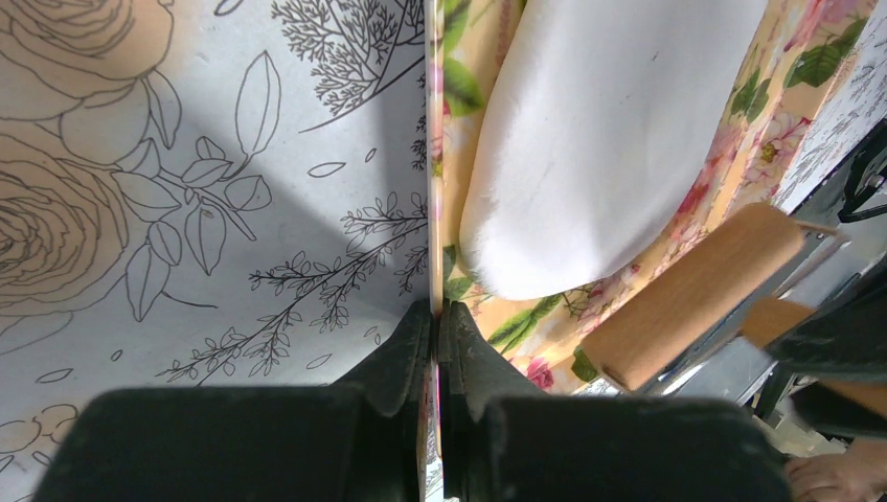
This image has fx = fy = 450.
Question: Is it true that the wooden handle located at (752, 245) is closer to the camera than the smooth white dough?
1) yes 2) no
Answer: 2

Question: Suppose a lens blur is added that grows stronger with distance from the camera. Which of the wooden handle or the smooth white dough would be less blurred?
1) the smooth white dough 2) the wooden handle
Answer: 1

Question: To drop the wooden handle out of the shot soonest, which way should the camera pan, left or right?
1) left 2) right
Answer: 1

